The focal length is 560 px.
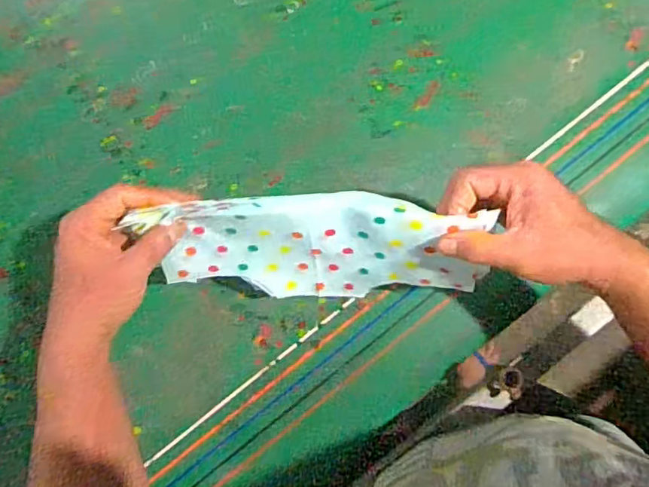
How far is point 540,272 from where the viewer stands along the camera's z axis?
0.406 m

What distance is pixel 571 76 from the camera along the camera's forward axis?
0.630m

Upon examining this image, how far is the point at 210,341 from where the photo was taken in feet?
2.026

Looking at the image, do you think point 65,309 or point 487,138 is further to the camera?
point 487,138

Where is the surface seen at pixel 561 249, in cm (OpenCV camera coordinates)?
(17.3, 0.5, 40.6)

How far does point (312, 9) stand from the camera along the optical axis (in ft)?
2.215

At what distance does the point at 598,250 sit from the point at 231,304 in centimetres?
37.4

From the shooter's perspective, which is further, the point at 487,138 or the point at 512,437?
the point at 487,138

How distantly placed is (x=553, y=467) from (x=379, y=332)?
23.9 centimetres

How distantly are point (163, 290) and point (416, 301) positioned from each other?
269 mm

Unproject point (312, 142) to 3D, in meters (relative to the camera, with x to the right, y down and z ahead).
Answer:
(-0.013, -0.116, 0.643)

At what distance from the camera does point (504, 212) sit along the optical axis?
0.429 m

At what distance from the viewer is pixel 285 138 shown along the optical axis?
25.52 inches

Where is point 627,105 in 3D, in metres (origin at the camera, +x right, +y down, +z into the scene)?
(0.334, -0.152, 0.613)

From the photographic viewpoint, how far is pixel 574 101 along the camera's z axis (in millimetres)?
625

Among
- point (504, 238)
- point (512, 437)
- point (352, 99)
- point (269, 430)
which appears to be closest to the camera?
point (504, 238)

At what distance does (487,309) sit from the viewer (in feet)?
1.936

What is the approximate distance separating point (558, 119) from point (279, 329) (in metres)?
0.388

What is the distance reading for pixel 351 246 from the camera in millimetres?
484

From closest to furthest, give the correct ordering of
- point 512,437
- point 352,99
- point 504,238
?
point 504,238, point 512,437, point 352,99

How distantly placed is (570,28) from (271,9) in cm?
35.1

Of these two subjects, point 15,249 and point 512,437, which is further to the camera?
point 15,249

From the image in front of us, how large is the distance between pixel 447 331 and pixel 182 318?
287 millimetres
